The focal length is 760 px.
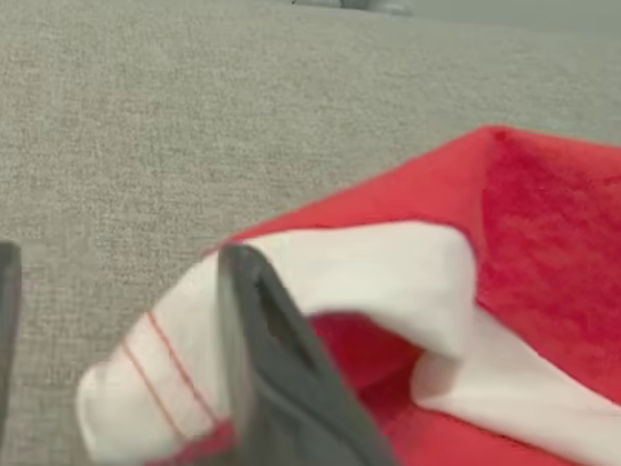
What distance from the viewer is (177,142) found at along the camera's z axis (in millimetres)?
227

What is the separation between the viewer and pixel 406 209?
14.0cm

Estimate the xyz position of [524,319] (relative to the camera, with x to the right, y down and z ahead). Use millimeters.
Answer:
(44, 19, 180)

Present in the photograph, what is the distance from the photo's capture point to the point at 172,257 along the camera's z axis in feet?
0.630

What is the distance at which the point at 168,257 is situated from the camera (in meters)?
0.192

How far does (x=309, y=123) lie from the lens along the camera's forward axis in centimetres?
25.4

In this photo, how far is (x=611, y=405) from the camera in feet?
0.588

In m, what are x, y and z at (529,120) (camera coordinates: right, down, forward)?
(0.073, -0.039, 0.291)

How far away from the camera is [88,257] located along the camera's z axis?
18.4 cm

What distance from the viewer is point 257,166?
0.228 m

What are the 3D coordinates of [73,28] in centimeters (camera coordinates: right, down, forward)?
(-8.6, -7.6, 26.8)

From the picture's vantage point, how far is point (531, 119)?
0.293 metres
